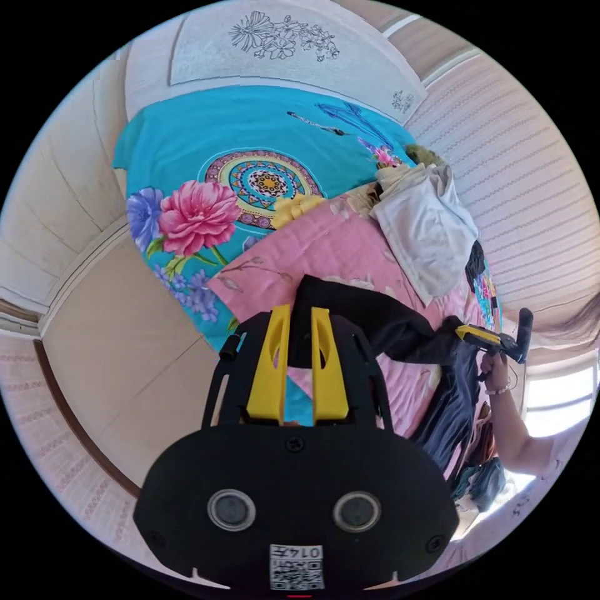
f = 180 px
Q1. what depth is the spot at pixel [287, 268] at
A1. About 27 centimetres.

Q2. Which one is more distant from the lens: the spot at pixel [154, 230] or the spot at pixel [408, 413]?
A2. The spot at pixel [408, 413].

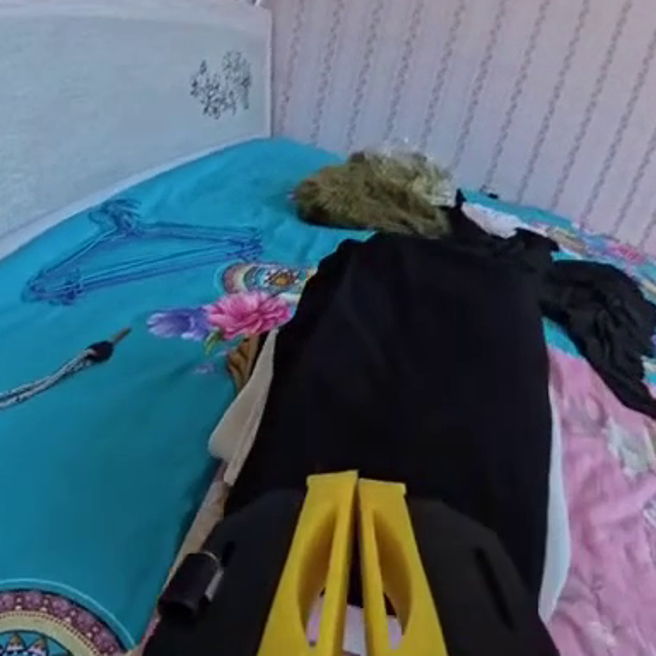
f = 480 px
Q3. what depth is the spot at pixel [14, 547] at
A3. About 41 centimetres.

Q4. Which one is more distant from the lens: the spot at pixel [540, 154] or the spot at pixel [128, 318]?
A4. The spot at pixel [540, 154].

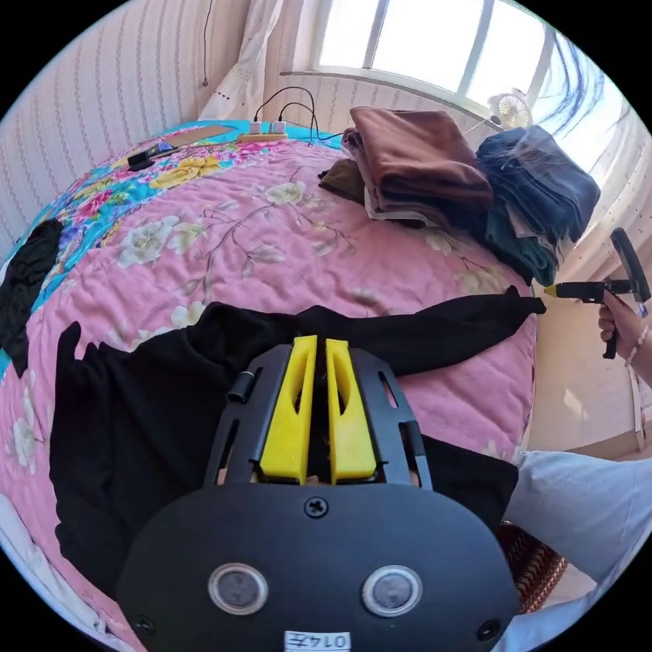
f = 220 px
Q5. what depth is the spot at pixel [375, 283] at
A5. About 37 centimetres.

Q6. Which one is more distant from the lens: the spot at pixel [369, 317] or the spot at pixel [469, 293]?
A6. The spot at pixel [469, 293].

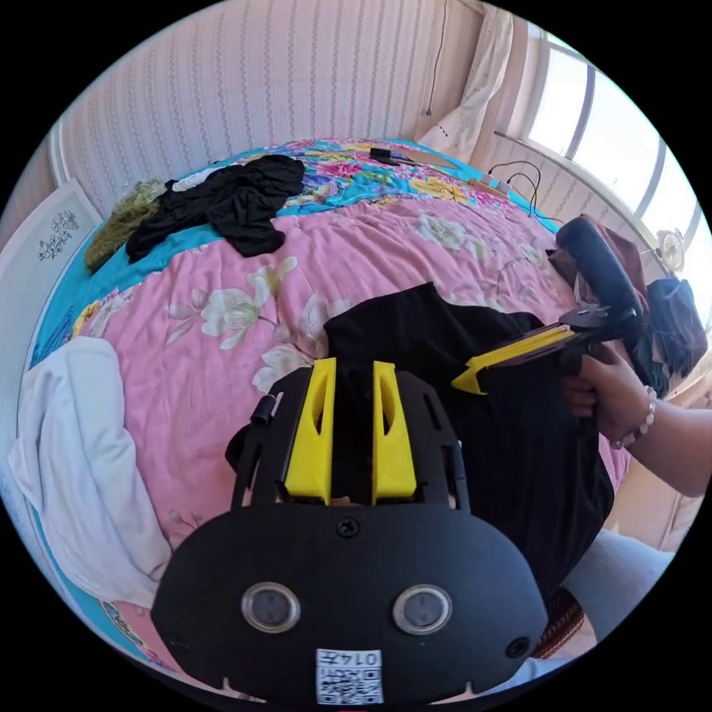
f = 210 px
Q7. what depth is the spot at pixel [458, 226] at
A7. About 48 centimetres.

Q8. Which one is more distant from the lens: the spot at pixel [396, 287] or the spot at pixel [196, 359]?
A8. The spot at pixel [396, 287].

